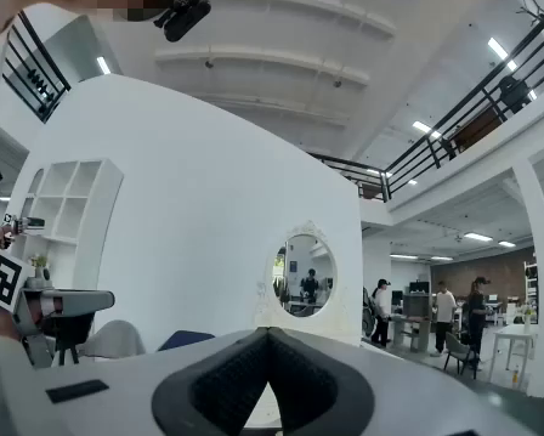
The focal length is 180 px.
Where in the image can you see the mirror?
(307, 273)

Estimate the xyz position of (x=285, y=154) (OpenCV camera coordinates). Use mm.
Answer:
(119, -538, 1531)

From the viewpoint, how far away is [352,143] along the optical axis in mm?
5188

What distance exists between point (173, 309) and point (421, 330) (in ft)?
15.557

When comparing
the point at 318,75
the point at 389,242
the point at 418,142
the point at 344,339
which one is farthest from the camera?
the point at 389,242

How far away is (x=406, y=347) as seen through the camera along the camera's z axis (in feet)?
10.316

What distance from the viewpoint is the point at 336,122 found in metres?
5.157

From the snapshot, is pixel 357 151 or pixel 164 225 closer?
pixel 164 225

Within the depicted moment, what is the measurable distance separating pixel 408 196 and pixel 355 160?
2876 mm

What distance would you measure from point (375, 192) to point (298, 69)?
3.485 metres

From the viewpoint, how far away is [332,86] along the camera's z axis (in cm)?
422.2

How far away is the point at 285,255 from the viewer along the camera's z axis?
125.8 centimetres

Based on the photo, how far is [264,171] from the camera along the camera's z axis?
1434mm

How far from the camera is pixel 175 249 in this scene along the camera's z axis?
1160mm

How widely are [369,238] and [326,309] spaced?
4.156 metres

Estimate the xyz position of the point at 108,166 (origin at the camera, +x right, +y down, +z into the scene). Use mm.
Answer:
(-1232, -421, 1103)

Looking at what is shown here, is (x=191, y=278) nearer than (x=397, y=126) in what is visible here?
Yes

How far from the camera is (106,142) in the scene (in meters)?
1.347
